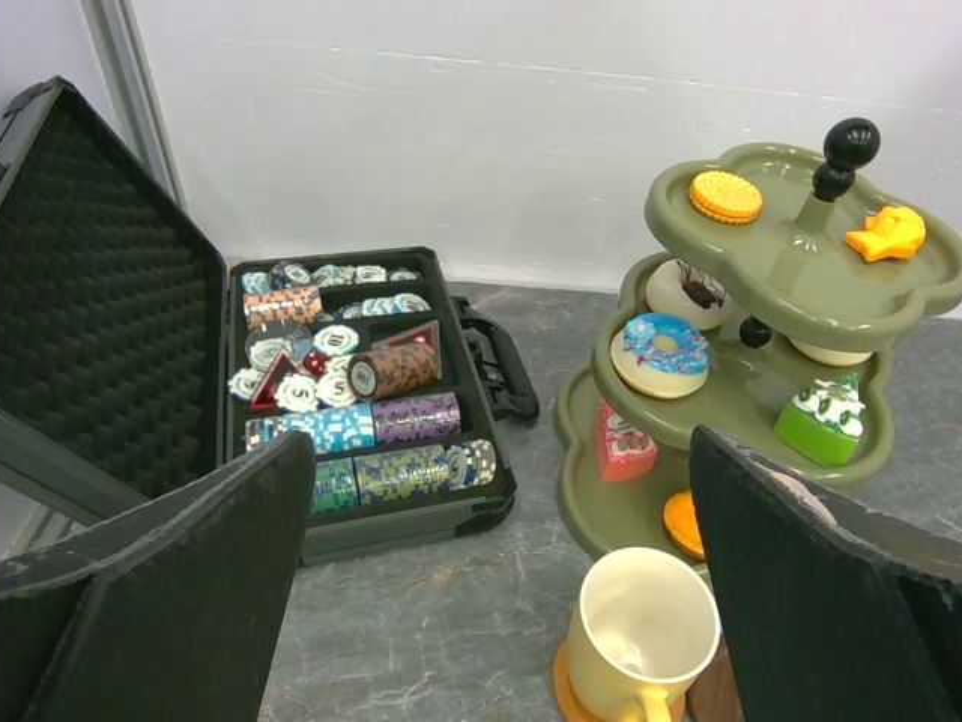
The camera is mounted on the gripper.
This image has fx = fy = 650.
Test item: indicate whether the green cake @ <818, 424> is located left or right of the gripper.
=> Right, no doubt.
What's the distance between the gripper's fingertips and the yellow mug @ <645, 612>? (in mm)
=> Around 299 mm to the yellow mug @ <645, 612>.
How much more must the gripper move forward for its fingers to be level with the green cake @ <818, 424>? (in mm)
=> 152 mm or so.
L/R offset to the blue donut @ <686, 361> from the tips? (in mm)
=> Maybe 126 mm right.
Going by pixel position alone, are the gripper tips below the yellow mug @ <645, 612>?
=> No.
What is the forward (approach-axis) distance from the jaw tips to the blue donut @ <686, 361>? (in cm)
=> That'd be 20.3 cm.
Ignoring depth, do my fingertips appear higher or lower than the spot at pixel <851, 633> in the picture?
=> The fingertips are higher in the picture.
